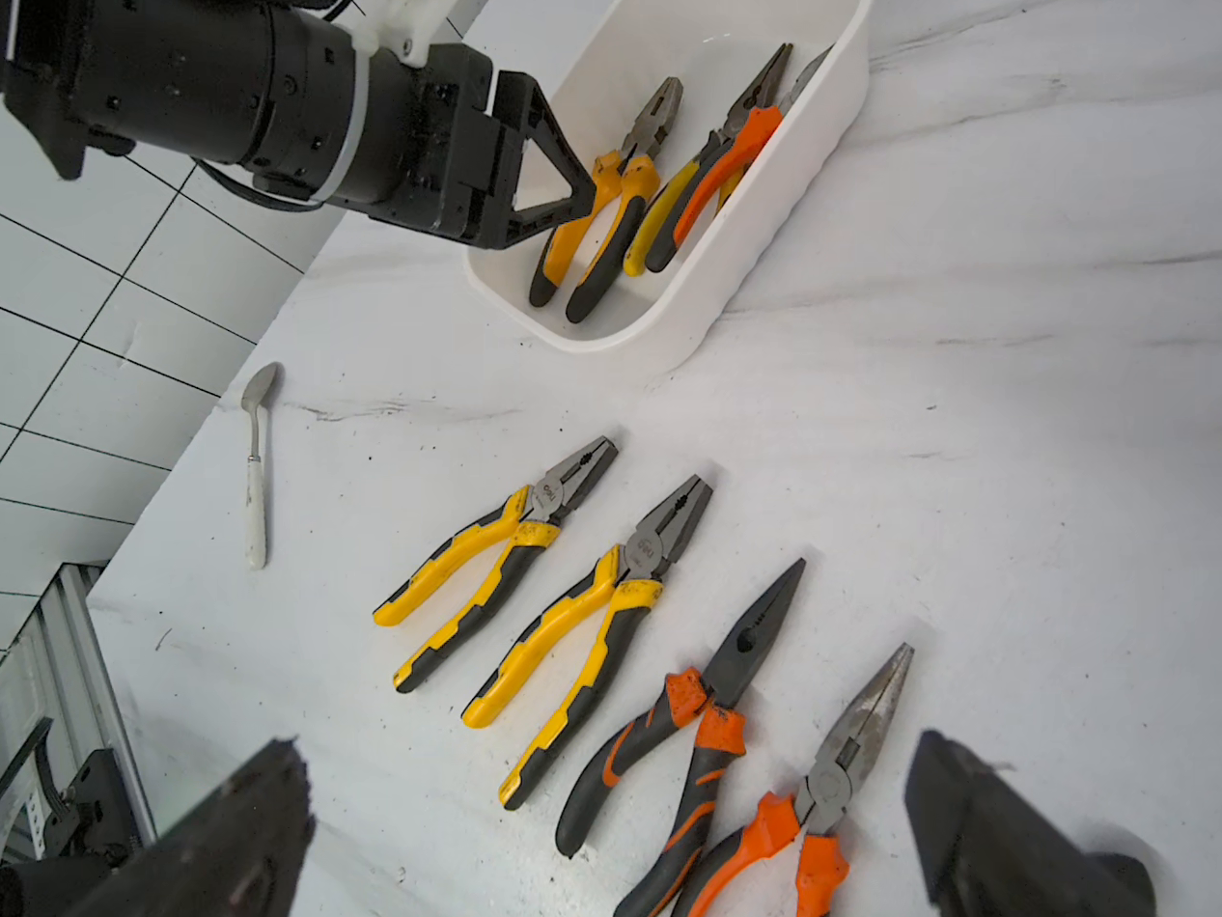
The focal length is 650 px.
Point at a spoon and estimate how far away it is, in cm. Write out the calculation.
Location: (268, 374)
Edge pixels: (247, 557), (261, 367)
Apparent size = √((261 − 247)² + (557 − 367)²) = 191 px
Real size ≈ 15.8 cm
Depth = focal length × real size ÷ apparent size = 650 × 15.8 ÷ 191 = 53.8 cm
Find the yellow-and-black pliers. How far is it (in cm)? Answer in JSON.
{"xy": [539, 507], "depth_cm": 36.4}
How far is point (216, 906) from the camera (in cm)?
7.5
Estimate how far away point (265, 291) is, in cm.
64.1
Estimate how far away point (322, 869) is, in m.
0.365
